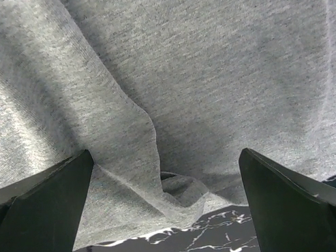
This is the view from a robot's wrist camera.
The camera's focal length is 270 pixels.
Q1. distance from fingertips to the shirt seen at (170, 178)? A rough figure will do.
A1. 2 cm.

